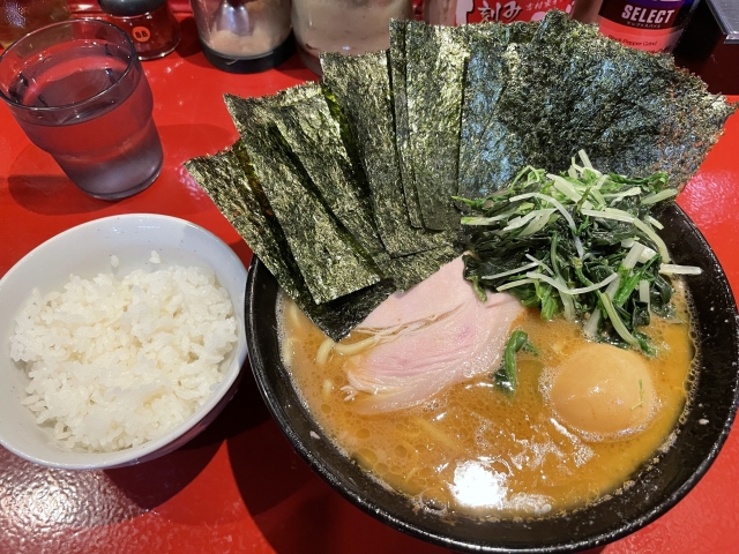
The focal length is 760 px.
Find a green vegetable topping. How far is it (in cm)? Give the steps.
Pixel: (576, 249)
Edges: (456, 199), (699, 272)
Size in pixels = √((699 - 456)² + (272 - 199)²) = 254 px
Real size ≈ 10.9 cm
Distance = focal length · real size / size in pixels = 760 · 10.9 / 254 = 32.6 cm
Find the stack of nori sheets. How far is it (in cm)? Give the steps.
Pixel: (435, 146)
Edges: (228, 215), (699, 81)
Size in pixels = √((699 - 228)² + (215 - 81)²) = 490 px
Real size ≈ 22.2 cm
Distance = focal length · real size / size in pixels = 760 · 22.2 / 490 = 34.4 cm
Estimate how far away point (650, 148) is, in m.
0.347
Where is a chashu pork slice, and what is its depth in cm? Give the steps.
Pixel: (430, 341)
Edges: (349, 394), (508, 294)
Size in pixels = √((508 - 349)² + (394 - 294)²) = 188 px
Real size ≈ 8.0 cm
Distance = focal length · real size / size in pixels = 760 · 8.0 / 188 = 32.3 cm
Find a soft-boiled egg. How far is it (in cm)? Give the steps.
Pixel: (603, 390)
Edges: (550, 389), (654, 392)
Size in pixels = √((654 - 550)² + (392 - 389)²) = 104 px
Real size ≈ 4.2 cm
Distance = focal length · real size / size in pixels = 760 · 4.2 / 104 = 30.7 cm
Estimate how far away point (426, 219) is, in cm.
33.9
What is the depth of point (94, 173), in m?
0.401
